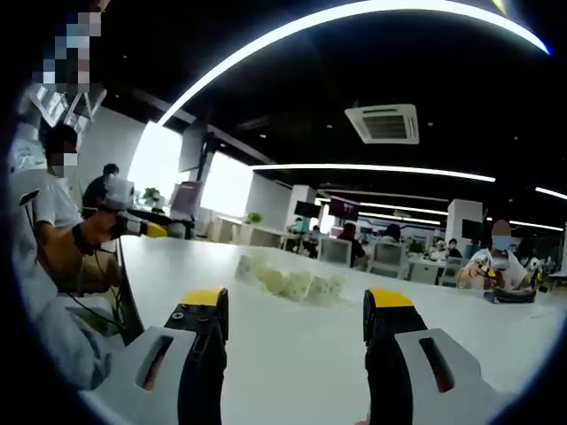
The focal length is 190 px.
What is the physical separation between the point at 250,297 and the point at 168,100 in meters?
4.330

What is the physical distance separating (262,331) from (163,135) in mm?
5238

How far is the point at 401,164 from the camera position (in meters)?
3.519

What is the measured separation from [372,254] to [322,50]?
103.58 inches

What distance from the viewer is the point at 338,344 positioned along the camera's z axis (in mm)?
282

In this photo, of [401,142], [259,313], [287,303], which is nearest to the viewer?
[259,313]

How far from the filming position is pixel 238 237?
4711 mm

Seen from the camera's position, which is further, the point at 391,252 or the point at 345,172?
the point at 345,172

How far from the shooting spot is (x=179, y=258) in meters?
0.586

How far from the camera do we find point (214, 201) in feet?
17.435

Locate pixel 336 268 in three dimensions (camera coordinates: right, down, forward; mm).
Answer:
(268, 385, 1096)

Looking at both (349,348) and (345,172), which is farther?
(345,172)

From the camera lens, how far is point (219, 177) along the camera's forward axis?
5380 millimetres

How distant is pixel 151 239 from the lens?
2.174 feet

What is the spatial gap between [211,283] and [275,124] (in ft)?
11.859

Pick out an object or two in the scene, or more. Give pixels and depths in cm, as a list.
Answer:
- table [292, 354]: 24.0 cm

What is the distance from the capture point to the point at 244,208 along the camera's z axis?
6.116 meters

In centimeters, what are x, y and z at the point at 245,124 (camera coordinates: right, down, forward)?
(-102.8, -179.9, 375.3)
